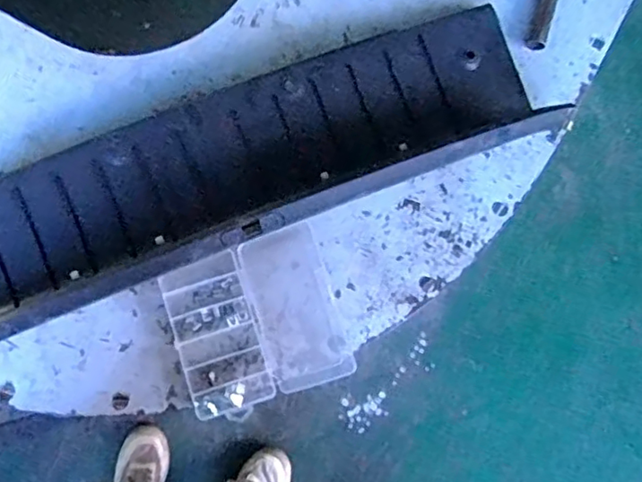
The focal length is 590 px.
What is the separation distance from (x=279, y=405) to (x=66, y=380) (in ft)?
1.87

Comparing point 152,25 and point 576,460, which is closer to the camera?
point 576,460

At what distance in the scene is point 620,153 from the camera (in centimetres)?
157.4

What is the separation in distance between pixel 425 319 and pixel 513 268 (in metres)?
0.23

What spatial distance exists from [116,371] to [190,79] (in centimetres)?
41.6

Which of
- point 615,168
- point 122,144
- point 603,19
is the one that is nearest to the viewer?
point 122,144

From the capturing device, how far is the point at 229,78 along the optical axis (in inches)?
33.18

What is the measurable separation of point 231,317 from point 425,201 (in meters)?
0.31

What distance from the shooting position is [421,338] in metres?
1.33

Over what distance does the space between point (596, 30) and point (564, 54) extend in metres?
0.07

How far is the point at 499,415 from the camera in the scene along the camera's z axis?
1303 mm

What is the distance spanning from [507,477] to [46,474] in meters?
0.97

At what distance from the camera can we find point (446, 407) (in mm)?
1312

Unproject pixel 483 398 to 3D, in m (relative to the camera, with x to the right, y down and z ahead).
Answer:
(0.351, 0.344, 1.314)

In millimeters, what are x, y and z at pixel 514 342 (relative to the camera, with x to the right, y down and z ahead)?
(418, 222, 1323)

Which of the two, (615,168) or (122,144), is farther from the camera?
(615,168)

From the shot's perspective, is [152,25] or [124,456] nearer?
[124,456]

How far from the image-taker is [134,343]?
0.76 m

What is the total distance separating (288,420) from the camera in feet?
4.04

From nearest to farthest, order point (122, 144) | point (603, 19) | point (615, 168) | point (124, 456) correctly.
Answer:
point (122, 144)
point (603, 19)
point (124, 456)
point (615, 168)

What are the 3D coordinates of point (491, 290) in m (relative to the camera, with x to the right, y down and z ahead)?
(0.377, 0.111, 1.349)

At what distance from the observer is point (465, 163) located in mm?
852

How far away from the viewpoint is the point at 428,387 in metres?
1.32
